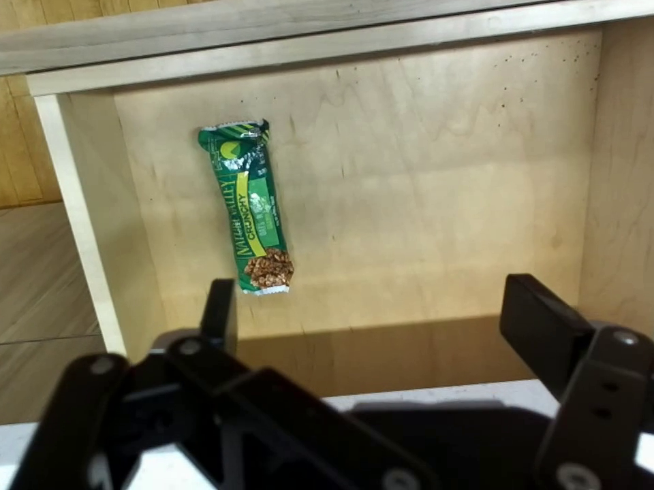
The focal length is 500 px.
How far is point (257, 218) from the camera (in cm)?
35.5
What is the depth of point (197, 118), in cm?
35.9
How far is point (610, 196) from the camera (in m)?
0.34
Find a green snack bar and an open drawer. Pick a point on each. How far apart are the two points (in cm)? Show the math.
Green snack bar: at (250, 211), depth ≈ 35.3 cm
Open drawer: at (415, 203), depth ≈ 37.7 cm
Gap in the image plane ≈ 12.3 cm
Depth gap = 37.7 - 35.3 = 2.4 cm
Total distance = √(gap in the image plane² + depth gap²) = √(12.3² + 2.4²) = 12.5 cm
